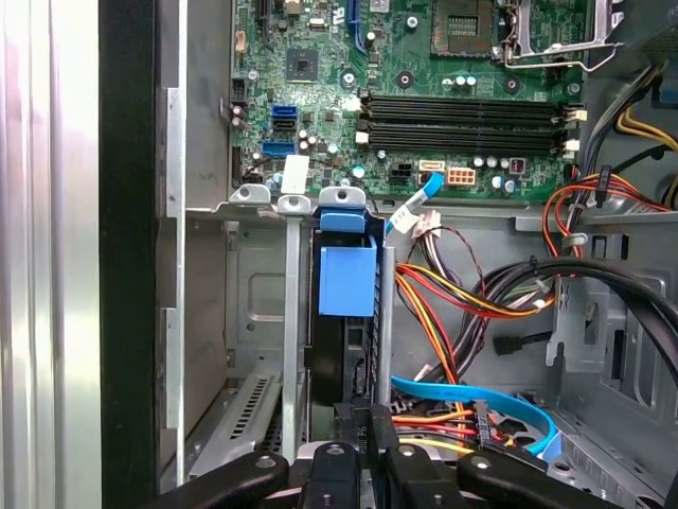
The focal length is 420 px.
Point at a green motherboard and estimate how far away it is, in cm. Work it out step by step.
Pixel: (396, 73)
Endpoints: (231, 92), (577, 103)
Size in the image = sqrt((577 - 231)^2 + (103 - 92)^2) = 346 px
Physical size: about 23.9 cm
Depth = focal length * physical size / size in the image = 420 * 23.9 / 346 = 29.0 cm
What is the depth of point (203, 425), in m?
0.231
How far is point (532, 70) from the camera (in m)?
0.289
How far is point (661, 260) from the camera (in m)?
0.216
